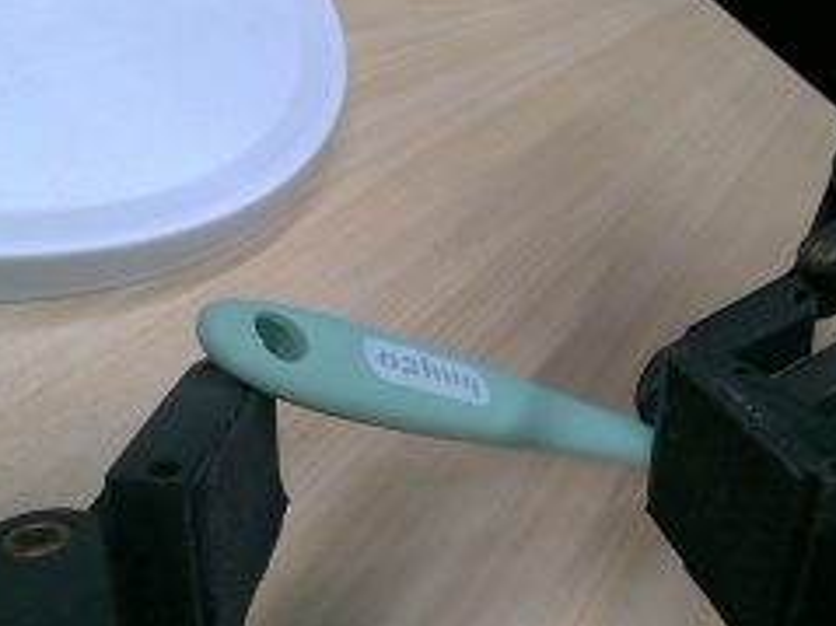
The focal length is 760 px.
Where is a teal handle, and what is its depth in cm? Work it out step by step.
Pixel: (344, 368)
Edges: (411, 430), (436, 347)
Apparent size = √((436 − 411)² + (430 − 347)²) = 87 px
Physical size ≈ 1.1 cm
Distance = focal length × physical size ÷ apparent size = 760 × 1.1 ÷ 87 = 9.6 cm
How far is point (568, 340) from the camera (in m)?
0.213
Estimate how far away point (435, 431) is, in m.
0.096
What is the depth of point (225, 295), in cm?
16.7
